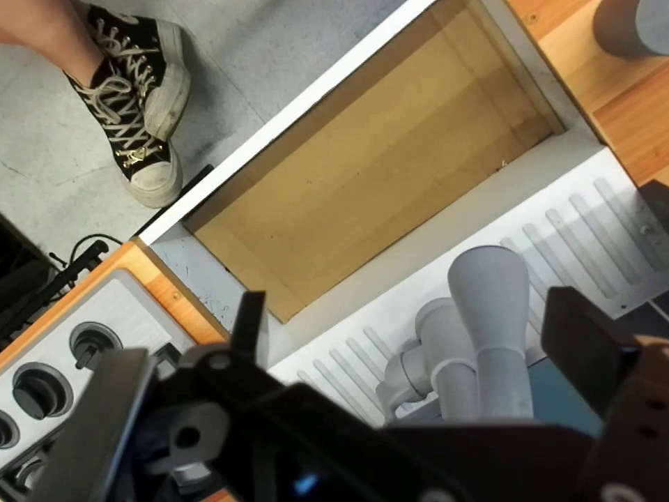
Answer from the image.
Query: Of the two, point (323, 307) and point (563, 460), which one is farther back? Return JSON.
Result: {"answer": "point (323, 307)"}
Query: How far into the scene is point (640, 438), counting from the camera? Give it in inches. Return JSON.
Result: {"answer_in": 3.3}
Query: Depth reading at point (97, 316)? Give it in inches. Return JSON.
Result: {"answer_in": 17.3}
